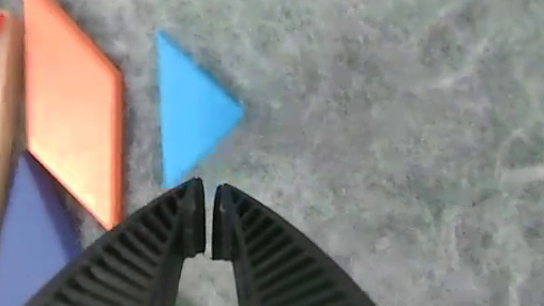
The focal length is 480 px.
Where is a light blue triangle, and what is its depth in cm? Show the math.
Position in the image: (189, 113)
Endpoints: (159, 110), (240, 105)
Size in pixels = √((240 − 159)² + (110 − 105)²) = 81 px
Physical size ≈ 2.3 cm
Distance = focal length × physical size / size in pixels = 480 × 2.3 / 81 = 13.6 cm
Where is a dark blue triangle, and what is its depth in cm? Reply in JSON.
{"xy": [29, 236], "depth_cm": 14.3}
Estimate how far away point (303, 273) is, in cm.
9.5
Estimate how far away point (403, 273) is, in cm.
15.2
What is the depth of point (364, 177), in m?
0.149
